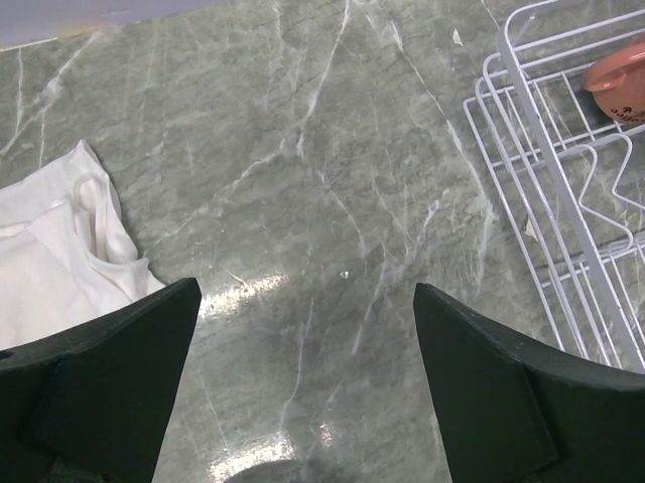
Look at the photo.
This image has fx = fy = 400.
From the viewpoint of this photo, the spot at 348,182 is 34.9 cm away.
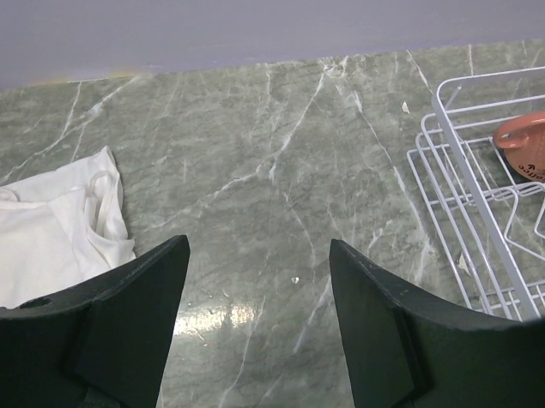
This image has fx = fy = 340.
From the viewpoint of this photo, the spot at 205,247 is 33.7 cm away.
